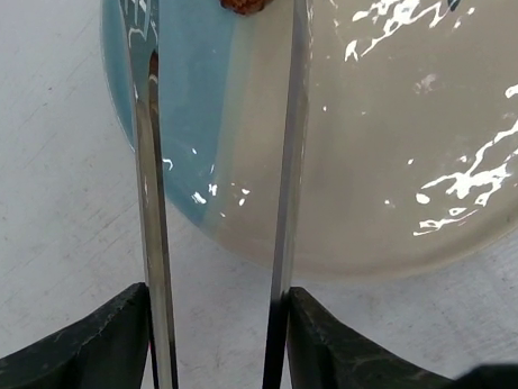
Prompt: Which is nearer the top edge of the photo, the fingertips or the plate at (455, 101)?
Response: the plate at (455, 101)

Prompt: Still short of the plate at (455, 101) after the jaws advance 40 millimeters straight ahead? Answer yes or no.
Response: yes

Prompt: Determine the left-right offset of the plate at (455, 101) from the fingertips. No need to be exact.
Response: right 4 inches

